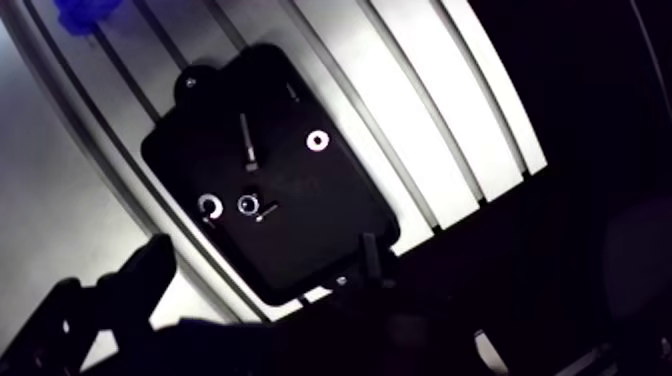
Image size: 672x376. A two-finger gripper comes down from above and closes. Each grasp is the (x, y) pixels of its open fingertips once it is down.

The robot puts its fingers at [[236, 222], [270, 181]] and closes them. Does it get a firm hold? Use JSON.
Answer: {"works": true}

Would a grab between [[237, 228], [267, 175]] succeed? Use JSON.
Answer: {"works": true}

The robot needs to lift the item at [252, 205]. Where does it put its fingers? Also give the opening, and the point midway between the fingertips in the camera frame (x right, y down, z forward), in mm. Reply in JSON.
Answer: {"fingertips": [[245, 223], [269, 187]], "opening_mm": 42, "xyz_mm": [-65, 6, 330]}

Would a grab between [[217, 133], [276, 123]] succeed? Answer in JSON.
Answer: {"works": true}

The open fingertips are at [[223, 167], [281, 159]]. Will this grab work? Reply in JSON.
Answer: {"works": true}

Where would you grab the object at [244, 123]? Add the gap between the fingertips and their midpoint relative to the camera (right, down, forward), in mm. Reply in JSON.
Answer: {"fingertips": [[231, 163], [272, 162]], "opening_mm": 35, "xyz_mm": [-67, -29, 314]}

